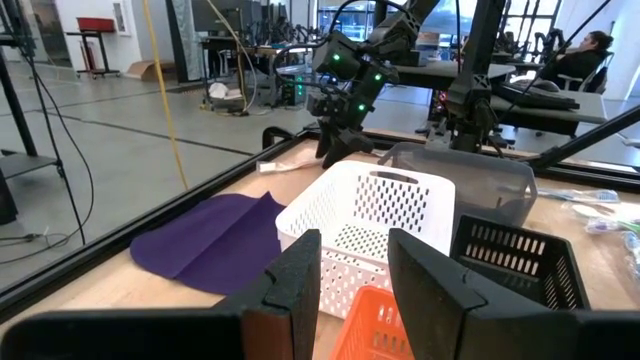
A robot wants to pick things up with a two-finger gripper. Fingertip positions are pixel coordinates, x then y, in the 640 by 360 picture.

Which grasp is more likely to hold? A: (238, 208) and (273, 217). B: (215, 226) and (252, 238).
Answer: A

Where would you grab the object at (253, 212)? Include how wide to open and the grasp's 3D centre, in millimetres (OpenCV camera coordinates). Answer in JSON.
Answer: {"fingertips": [[243, 208], [269, 216]], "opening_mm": 44, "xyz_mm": [-92, 40, 451]}

